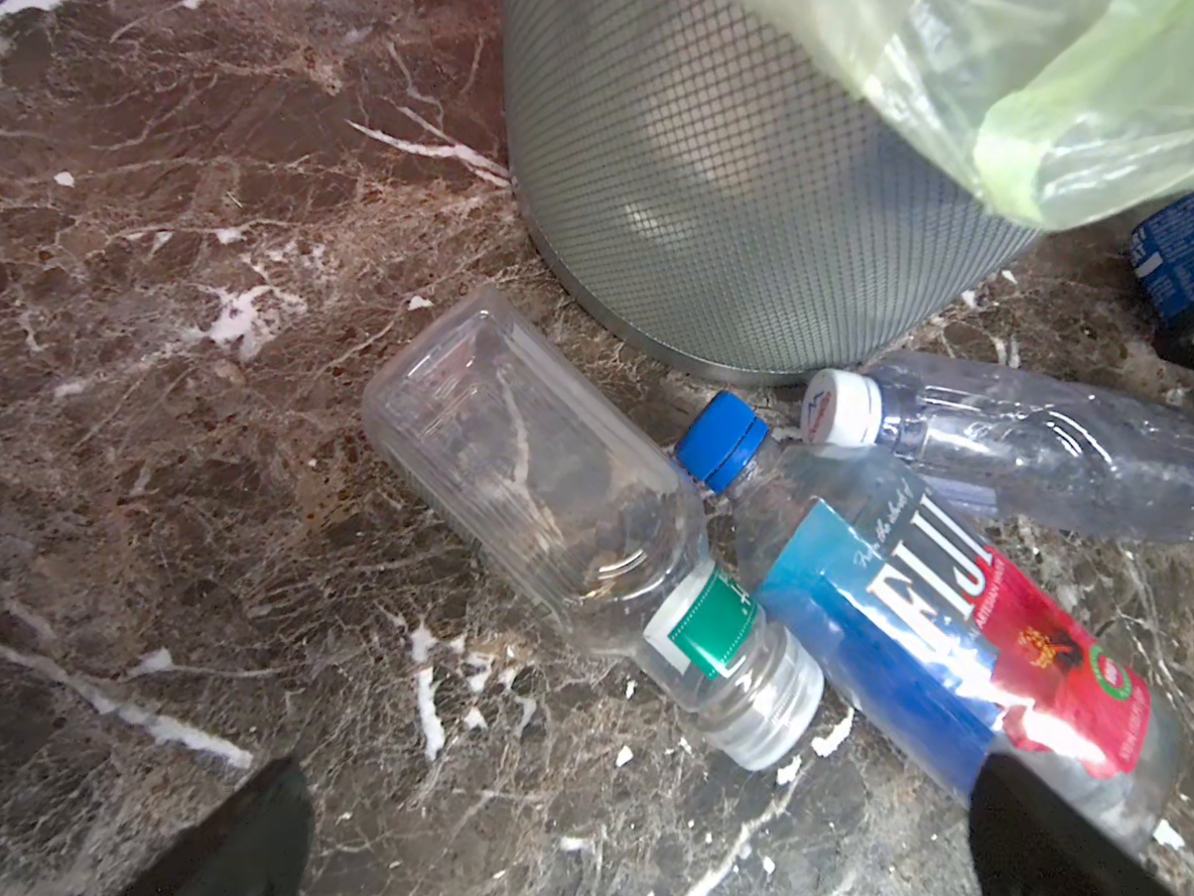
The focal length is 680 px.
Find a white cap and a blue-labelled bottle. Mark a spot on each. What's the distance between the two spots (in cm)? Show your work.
White cap: pixel (845, 397), depth: about 25.0 cm
Blue-labelled bottle: pixel (946, 645), depth: about 20.3 cm
Offset in the image plane: about 7.2 cm
Depth offset = 25.0 - 20.3 = 4.7 cm
Total distance = sqrt(offset in the image plane^2 + depth offset^2) = sqrt(7.2^2 + 4.7^2) = 8.6 cm
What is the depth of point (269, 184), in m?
0.274
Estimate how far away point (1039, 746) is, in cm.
20.0
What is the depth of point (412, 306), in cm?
27.0
